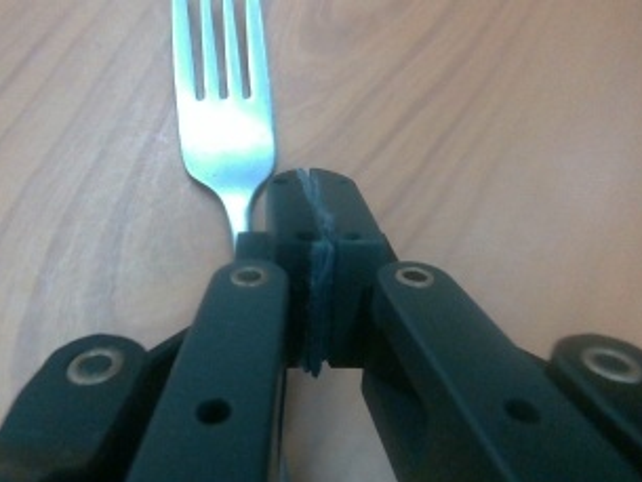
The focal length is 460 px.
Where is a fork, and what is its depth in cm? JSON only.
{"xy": [222, 116], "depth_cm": 11.2}
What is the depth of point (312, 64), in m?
0.118
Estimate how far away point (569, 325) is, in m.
0.123
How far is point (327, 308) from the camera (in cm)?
8.7
